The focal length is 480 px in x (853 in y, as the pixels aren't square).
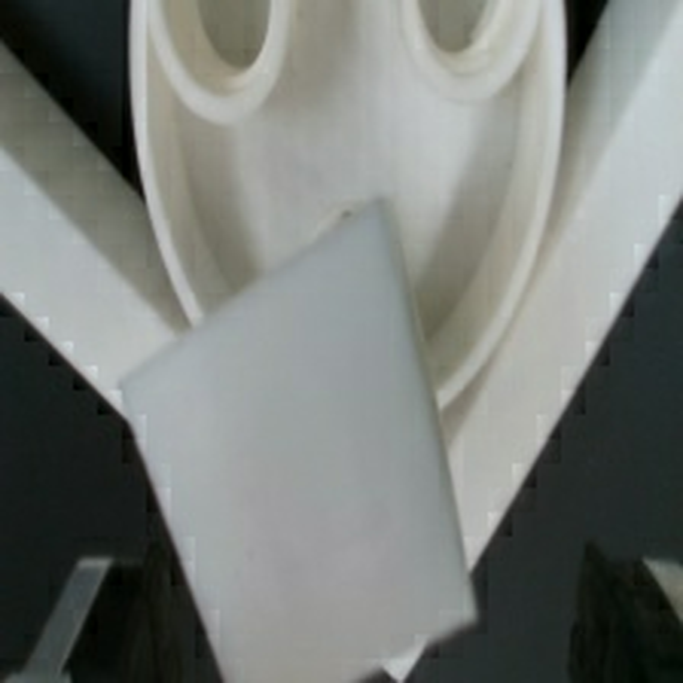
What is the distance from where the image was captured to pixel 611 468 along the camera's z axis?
17.1 centimetres

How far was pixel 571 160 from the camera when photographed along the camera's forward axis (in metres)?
0.134

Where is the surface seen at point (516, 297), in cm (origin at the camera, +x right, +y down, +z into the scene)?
(4.7, -0.6, 13.3)

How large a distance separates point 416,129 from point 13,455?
150 mm

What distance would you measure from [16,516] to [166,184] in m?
0.099

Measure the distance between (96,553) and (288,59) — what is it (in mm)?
123

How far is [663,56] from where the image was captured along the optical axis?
117 mm

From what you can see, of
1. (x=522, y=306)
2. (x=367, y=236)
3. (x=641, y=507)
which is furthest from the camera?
(x=641, y=507)

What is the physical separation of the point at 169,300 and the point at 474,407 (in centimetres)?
8.7

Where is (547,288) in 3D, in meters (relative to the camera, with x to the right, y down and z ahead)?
(0.053, -0.007, 0.127)

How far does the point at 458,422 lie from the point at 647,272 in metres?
0.070

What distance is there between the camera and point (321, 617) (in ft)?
0.247

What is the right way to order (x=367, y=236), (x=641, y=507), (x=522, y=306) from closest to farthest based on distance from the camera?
(x=367, y=236), (x=522, y=306), (x=641, y=507)

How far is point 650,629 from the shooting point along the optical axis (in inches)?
2.75

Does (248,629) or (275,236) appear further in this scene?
(275,236)

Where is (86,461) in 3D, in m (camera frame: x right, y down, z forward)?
(-0.090, 0.025, 0.168)

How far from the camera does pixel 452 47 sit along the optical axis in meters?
0.137

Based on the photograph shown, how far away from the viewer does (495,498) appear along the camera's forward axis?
0.138 metres

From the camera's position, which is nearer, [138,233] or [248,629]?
[248,629]

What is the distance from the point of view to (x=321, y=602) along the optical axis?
0.075 m

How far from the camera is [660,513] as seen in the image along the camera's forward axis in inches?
6.91

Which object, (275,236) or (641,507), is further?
(641,507)
